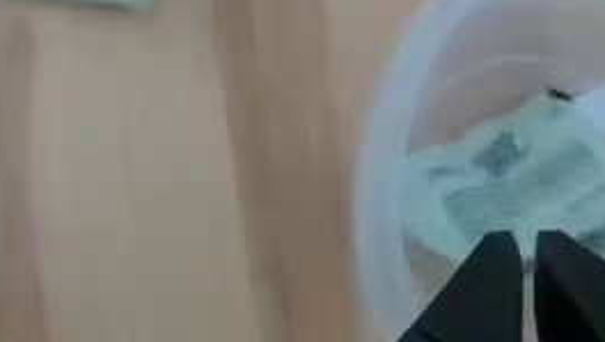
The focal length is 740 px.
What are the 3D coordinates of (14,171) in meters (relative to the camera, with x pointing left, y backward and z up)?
(0.052, -0.151, 0.000)

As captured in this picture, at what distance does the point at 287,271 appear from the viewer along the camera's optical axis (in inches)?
6.24

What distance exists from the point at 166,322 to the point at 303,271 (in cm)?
2.8

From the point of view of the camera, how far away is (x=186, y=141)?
156mm

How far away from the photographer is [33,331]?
5.94 inches

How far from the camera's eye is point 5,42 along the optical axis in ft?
0.497

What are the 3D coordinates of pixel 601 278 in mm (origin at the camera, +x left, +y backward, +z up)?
(-35, -83, -13)

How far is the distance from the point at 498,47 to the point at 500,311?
101 millimetres

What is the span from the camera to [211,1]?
158 millimetres

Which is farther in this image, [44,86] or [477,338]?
[44,86]

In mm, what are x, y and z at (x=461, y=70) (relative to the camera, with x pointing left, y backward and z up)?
(-36, -164, 23)

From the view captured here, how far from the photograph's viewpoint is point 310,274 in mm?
159

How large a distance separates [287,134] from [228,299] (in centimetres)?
3.5

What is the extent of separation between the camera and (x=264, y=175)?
0.158m

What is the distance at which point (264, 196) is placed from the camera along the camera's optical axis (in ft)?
0.519

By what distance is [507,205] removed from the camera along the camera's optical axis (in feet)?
0.508

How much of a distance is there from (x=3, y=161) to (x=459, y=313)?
10.3 centimetres

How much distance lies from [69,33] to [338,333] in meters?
0.080

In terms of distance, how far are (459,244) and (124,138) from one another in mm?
70
